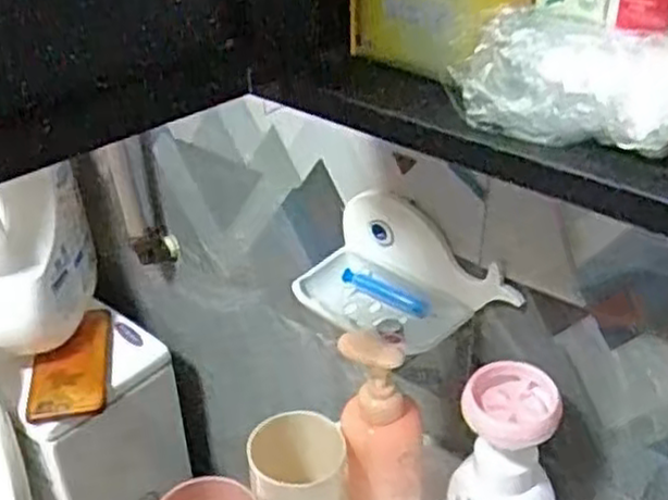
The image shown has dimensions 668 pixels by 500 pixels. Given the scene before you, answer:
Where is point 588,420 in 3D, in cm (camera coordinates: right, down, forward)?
(18.5, 12.4, 58.5)

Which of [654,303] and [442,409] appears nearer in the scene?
[654,303]

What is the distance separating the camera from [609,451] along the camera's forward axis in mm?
585

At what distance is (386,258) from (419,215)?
46 millimetres

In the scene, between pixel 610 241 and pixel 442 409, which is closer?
pixel 610 241

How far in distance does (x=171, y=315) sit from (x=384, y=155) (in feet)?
1.353

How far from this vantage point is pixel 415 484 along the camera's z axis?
61.9cm

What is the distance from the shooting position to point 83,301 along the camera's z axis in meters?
0.858

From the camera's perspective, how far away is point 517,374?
0.556 m

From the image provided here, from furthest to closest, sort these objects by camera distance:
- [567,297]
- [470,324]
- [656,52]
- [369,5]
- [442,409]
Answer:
[442,409], [470,324], [567,297], [369,5], [656,52]

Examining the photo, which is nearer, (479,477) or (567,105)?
(567,105)

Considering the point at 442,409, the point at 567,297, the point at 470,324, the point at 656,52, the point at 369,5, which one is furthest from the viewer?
the point at 442,409

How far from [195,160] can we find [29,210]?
0.161 metres

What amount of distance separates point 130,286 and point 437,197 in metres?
0.445

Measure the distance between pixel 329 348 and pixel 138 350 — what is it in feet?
0.771

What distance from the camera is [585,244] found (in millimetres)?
513

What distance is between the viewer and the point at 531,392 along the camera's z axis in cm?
55.5

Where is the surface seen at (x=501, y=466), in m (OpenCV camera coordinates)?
(0.114, 0.148, 0.548)

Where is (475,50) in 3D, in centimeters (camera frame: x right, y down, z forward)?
(7.2, -10.1, 41.2)

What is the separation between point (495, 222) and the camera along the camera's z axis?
552 millimetres

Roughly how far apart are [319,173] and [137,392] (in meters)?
0.324

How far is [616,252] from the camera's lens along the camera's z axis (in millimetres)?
505

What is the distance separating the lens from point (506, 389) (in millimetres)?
557
